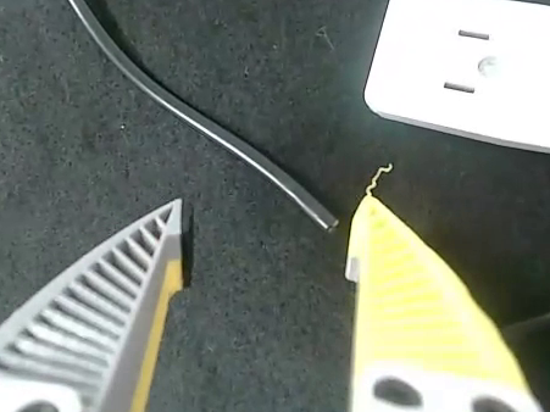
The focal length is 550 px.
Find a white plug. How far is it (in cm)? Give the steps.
Location: (494, 70)
Edge pixels: (484, 140), (510, 1)
Size in the image = sqrt((510 - 484)^2 + (140 - 1)^2) = 141 px
Real size: about 3.2 cm
Distance = focal length * real size / size in the image = 550 * 3.2 / 141 = 12.5 cm
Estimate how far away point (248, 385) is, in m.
0.152
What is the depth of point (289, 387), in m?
0.148
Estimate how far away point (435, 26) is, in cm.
13.3
